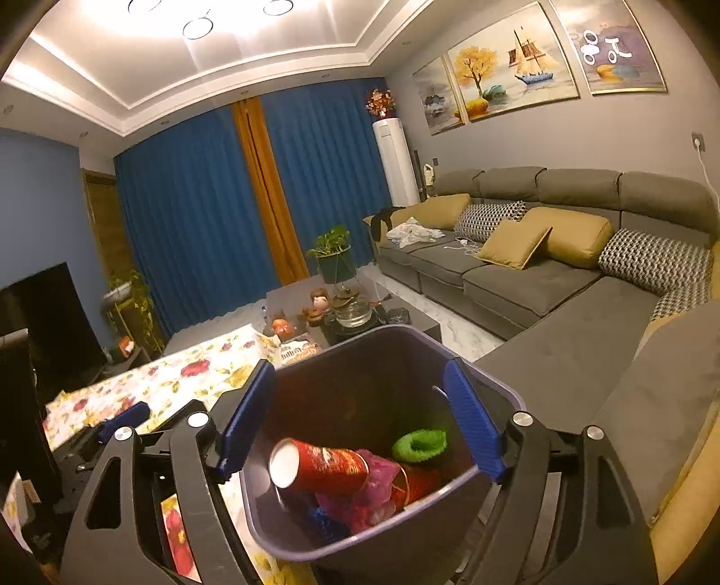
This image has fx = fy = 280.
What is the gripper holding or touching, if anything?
The gripper's jaws are on either side of a dark plastic bin, but it isn't clear whether they are touching it.
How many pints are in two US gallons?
16 pints
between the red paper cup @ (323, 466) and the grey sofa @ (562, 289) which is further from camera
grey sofa
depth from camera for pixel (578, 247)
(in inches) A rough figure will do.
43
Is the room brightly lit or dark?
Brightly lit
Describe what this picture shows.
A pair of black and blue gripper jaws is at a dark plastic bin with colourful rubbish in it, in a living room with a grey sofa, a coffee table and blue curtains.
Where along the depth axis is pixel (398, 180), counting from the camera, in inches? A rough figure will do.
119
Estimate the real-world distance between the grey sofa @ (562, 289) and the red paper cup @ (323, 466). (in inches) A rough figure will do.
49
